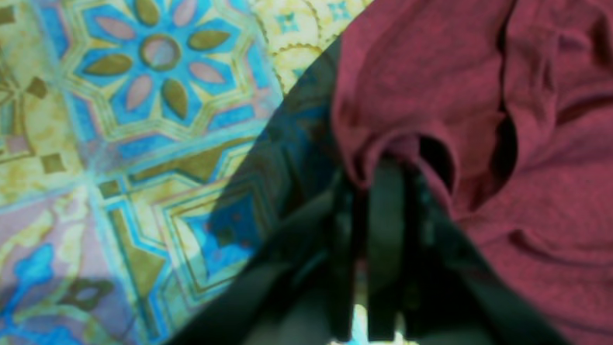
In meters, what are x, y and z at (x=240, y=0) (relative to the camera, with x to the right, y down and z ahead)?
(-0.031, -0.085, 0.228)

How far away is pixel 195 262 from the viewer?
19.8 cm

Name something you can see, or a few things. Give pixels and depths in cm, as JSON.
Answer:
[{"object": "table", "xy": [29, 86], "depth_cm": 20.8}]

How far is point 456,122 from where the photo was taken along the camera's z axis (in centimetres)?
20.9

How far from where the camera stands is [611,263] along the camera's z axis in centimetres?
19.3

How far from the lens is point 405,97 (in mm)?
206

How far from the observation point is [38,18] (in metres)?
0.215

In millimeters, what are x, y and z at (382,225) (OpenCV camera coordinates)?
(18, 12, 96)

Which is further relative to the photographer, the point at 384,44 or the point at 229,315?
the point at 384,44

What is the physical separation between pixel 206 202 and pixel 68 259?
0.059 metres

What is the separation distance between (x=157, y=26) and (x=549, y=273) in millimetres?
226

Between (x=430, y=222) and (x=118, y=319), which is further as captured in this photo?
(x=118, y=319)

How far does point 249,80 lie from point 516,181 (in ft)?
0.471

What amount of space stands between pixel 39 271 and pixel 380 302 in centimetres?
15.8

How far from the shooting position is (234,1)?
0.228 metres

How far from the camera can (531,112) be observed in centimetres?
20.7

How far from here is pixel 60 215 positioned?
197 mm

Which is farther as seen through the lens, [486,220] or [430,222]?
[486,220]
